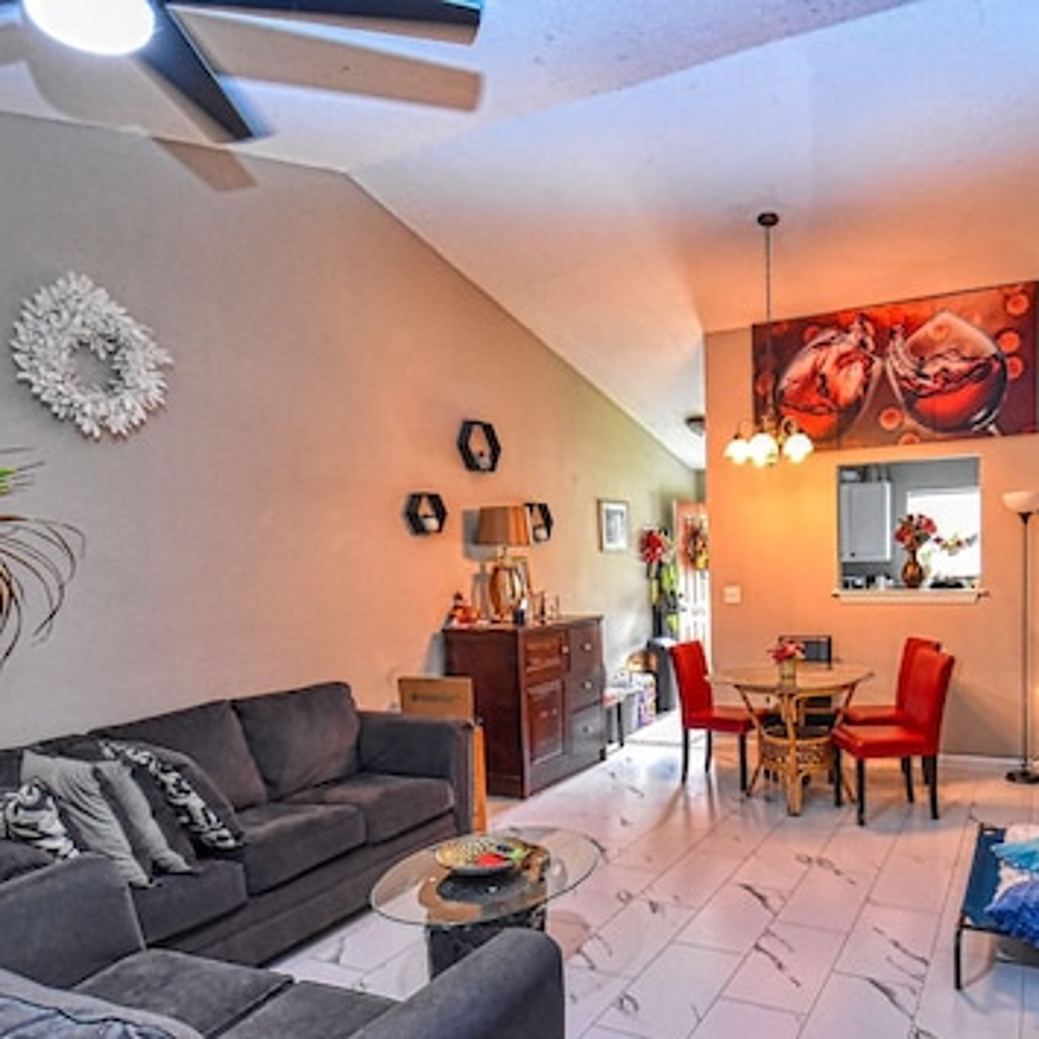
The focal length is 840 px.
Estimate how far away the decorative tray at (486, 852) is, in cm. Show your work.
Opposite edges: (435, 857), (535, 853)
Physical span ≈ 30.7 cm
Span in pixels = √((535 − 435)² + (857 − 853)²) = 100 px
Distance = focal length × physical span ÷ span in pixels = 840 × 30.7 ÷ 100 = 257.9 cm
